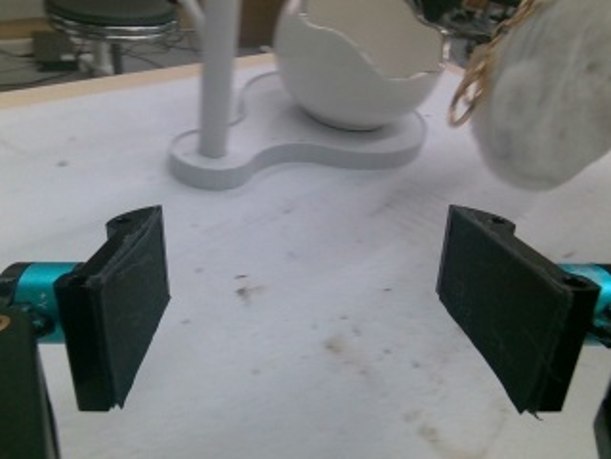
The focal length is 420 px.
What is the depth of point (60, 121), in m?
0.32
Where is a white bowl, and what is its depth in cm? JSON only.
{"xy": [361, 54], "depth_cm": 27.7}
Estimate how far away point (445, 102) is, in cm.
47.4
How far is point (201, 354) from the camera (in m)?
0.18
